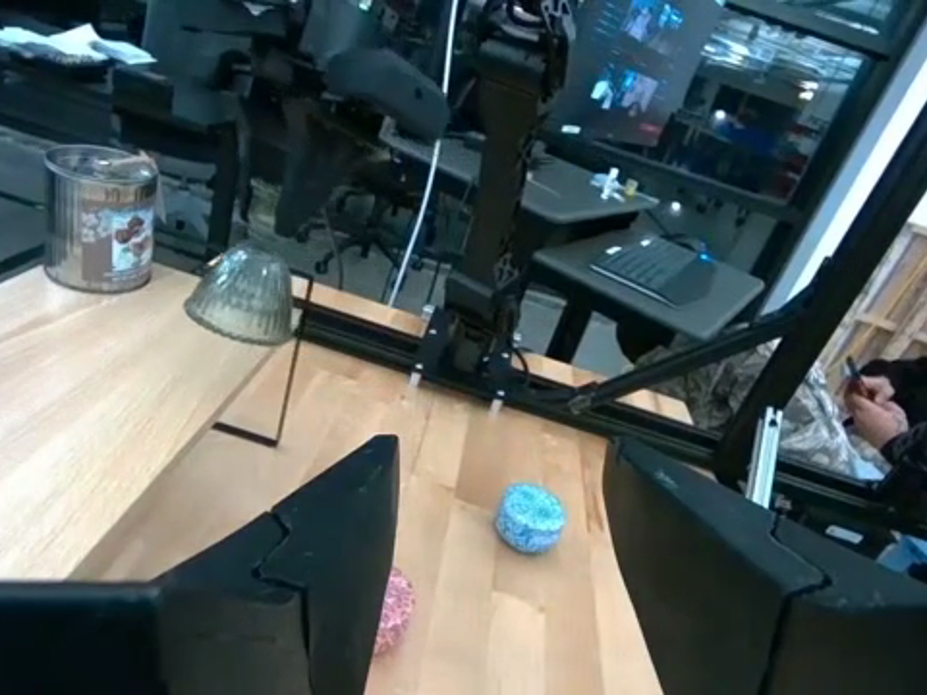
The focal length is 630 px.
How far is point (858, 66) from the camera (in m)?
3.303
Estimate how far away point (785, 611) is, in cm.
5.8
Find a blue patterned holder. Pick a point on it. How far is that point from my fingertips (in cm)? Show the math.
Where the fingertips would meet: at (499, 464), depth ≈ 11.0 cm
Blue patterned holder: at (528, 512), depth ≈ 56.9 cm
Forward = object depth - fingertip depth = 56.9 - 11.0 = 45.9 cm
Right of the fingertips ≈ 6.8 cm
Down from the fingertips ≈ 12.5 cm
Total distance = √(forward² + right² + down²) = √(45.9² + 6.8² + 12.5²) = 48.1 cm
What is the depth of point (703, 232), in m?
3.652
